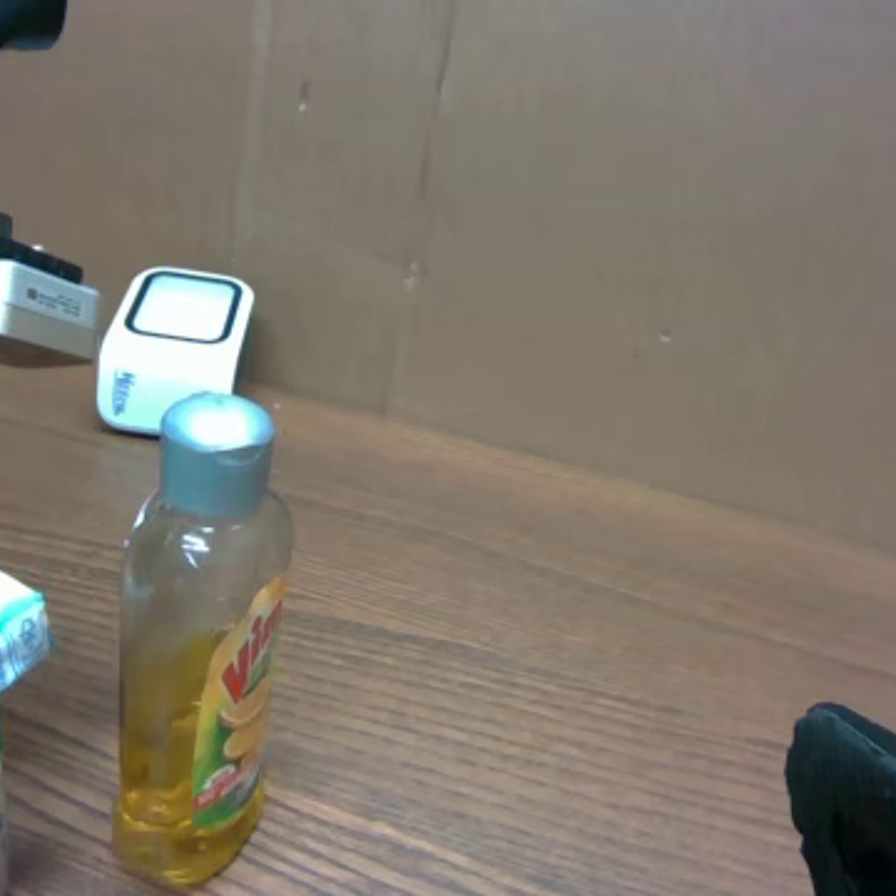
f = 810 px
How much more must the gripper move forward for its fingers to be level with the yellow bottle at pixel (215,531)?
Options: 60 mm | 121 mm
121 mm
side-to-side offset of the yellow bottle at pixel (215,531) from fingertips
Options: 52 mm left | 52 mm right
52 mm left
